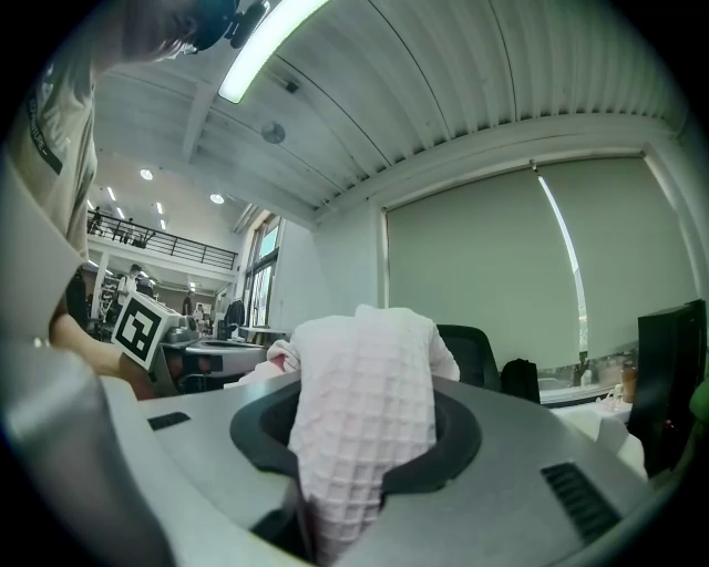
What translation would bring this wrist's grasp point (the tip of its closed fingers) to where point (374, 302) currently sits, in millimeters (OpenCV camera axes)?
(189, 145, 1541)

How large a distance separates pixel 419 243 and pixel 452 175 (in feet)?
2.67

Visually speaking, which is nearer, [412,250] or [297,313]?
[412,250]

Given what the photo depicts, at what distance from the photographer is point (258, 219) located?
5765 mm

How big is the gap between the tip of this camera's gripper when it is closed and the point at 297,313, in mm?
2597

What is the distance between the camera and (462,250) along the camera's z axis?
1.39 m

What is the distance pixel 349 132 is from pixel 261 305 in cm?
438.9

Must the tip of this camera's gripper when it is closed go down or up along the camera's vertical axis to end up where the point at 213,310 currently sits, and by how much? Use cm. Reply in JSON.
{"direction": "down", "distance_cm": 124.0}

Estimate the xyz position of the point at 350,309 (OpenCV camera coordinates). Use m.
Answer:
(-0.066, 0.293, 1.831)

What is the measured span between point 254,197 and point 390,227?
180.2 cm

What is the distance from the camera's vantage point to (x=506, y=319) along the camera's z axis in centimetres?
106.0

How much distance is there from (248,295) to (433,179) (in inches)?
239.48

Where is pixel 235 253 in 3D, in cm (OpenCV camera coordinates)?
(-538.3, -133.5, 644.4)

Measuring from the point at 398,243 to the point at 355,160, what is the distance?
42.36 inches

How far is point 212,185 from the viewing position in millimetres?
1499

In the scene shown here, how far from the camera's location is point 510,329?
3.376 feet

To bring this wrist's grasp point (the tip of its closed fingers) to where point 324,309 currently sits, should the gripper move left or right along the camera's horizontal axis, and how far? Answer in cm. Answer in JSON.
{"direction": "left", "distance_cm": 41.3}

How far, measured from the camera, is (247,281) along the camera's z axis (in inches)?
221.48

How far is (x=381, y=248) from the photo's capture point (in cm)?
183.3

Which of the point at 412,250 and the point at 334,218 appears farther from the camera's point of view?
the point at 334,218

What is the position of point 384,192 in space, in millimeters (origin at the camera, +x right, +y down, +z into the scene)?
(340, -1095, 1856)

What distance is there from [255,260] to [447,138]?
20.907 feet

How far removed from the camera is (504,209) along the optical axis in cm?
116.6

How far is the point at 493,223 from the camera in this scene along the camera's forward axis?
122.7 cm

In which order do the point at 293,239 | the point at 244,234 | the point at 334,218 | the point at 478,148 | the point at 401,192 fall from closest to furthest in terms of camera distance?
1. the point at 478,148
2. the point at 401,192
3. the point at 334,218
4. the point at 293,239
5. the point at 244,234

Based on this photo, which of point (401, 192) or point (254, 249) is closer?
point (401, 192)

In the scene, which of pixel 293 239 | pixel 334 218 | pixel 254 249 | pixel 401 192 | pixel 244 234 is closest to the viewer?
pixel 401 192
